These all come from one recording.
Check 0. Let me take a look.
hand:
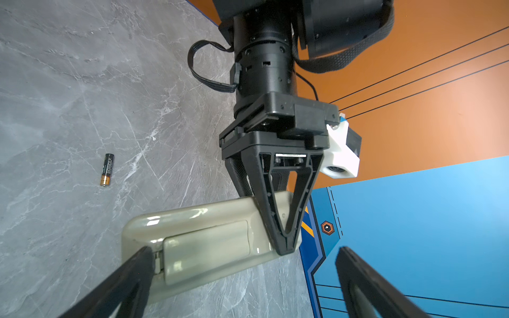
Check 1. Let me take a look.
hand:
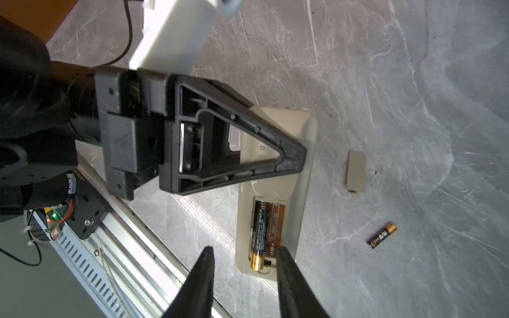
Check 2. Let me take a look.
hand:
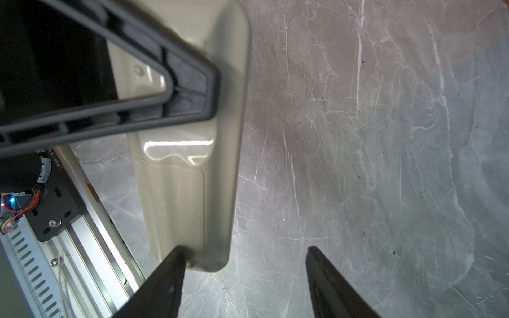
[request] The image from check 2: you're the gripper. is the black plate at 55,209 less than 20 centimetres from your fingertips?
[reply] nope
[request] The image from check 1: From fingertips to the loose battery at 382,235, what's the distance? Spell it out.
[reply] twenty-five centimetres
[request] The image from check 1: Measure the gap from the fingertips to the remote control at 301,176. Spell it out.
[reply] six centimetres
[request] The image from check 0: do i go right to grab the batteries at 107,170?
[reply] nope
